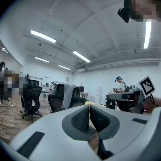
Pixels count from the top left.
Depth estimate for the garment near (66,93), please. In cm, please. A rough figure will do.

49 centimeters

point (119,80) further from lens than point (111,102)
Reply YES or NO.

NO

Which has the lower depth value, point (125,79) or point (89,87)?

point (125,79)

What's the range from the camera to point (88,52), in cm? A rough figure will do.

310 centimeters

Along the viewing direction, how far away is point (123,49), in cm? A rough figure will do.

196 centimeters

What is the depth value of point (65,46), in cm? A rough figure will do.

278 centimeters

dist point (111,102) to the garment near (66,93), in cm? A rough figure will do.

233 centimeters

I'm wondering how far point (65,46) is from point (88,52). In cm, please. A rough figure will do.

167 centimeters

